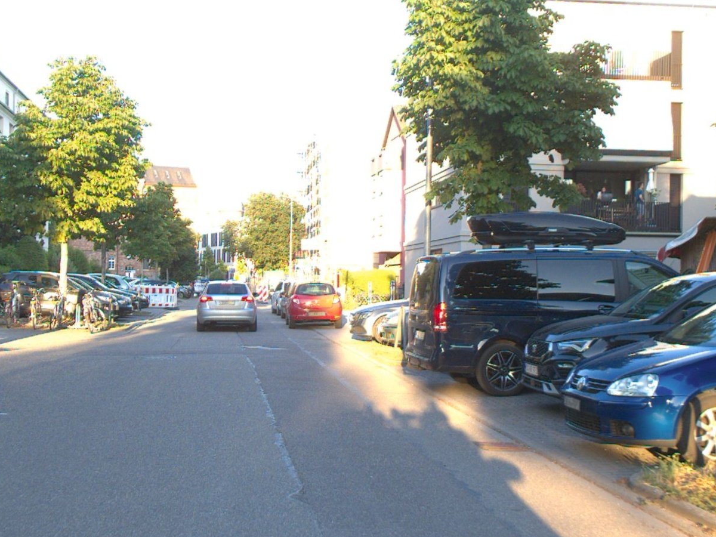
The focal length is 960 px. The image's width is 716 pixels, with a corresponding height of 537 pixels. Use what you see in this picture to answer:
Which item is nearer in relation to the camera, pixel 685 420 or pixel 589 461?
pixel 685 420

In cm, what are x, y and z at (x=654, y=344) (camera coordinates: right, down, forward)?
(287, 71, 951)

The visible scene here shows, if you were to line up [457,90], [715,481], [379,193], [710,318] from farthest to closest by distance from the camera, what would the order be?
[379,193], [457,90], [710,318], [715,481]

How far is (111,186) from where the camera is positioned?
27721mm

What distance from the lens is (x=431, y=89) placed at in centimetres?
1927

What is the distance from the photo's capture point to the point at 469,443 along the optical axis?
965 centimetres

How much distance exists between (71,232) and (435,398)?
17145 mm

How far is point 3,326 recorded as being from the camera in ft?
86.6

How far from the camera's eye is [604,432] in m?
8.67

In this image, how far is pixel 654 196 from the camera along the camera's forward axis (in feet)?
135

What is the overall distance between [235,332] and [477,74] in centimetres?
1315

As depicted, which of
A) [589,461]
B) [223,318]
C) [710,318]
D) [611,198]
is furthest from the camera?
[611,198]

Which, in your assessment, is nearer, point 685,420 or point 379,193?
point 685,420

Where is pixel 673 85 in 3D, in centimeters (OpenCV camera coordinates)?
(1262, -698, 3927)

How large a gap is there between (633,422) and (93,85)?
23.4m

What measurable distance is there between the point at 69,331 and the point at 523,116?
14.9 metres

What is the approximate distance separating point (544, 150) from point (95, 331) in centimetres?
1426

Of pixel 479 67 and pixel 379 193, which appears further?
pixel 379 193

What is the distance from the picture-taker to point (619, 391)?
28.2 feet

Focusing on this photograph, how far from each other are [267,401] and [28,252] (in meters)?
50.6

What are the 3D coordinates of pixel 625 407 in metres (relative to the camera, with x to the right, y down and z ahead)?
(2.26, 1.12, 8.26)

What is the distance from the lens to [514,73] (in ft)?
57.4

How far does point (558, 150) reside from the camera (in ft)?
59.4
